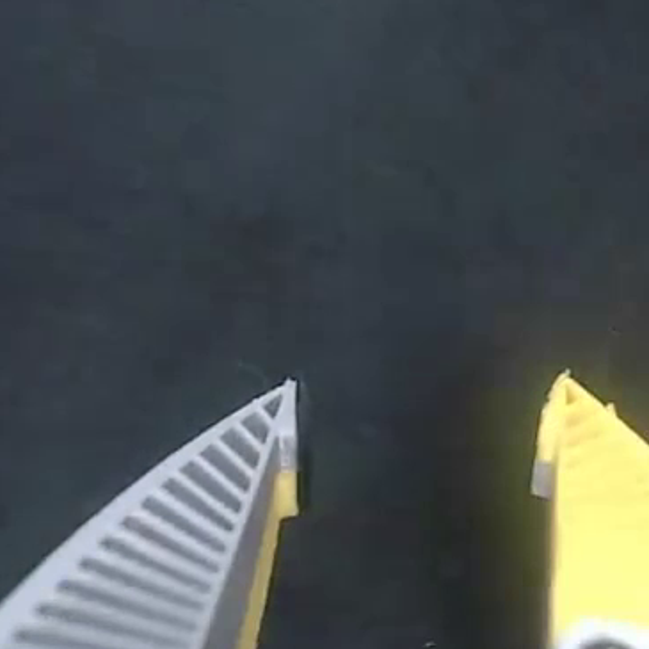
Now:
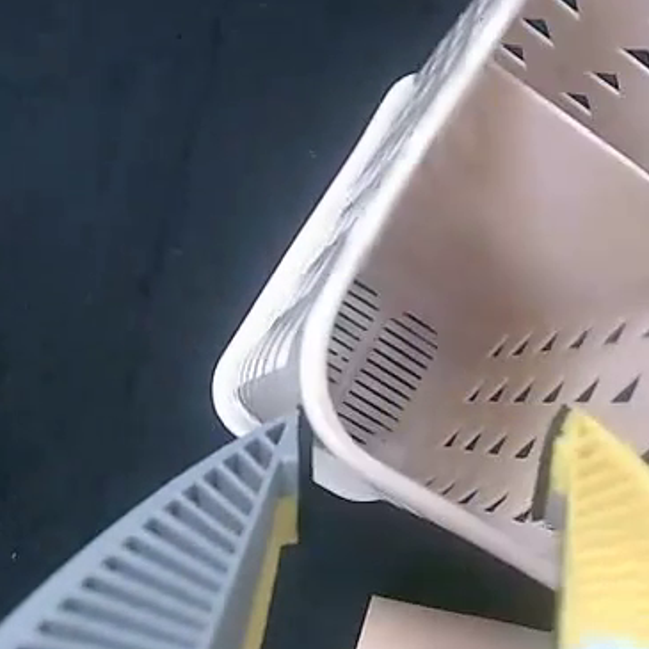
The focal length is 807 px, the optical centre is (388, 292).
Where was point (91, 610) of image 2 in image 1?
on the gripper
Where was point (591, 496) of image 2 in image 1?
on the gripper
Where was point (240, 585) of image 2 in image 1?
on the gripper
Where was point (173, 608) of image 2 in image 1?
on the gripper
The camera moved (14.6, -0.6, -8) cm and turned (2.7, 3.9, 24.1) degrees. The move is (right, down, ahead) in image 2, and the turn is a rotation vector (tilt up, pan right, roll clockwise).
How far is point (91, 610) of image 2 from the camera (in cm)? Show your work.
Match in image 1: it moves with the camera, so can't triangulate
Depth ≈ 8.4 cm
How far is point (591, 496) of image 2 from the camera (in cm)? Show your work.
Match in image 1: it moves with the camera, so can't triangulate
Depth ≈ 10.7 cm
